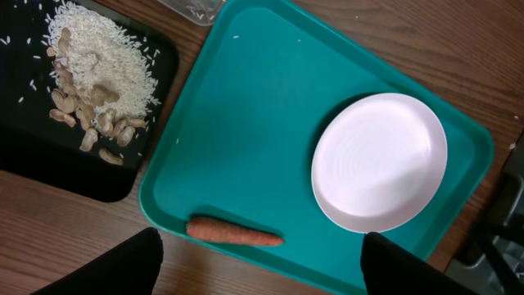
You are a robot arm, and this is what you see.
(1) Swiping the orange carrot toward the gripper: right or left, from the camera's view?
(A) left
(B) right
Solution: (B)
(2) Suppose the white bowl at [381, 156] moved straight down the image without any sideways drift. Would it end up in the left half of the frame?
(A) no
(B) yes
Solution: (A)
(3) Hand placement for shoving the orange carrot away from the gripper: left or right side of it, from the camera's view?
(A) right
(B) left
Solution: (A)
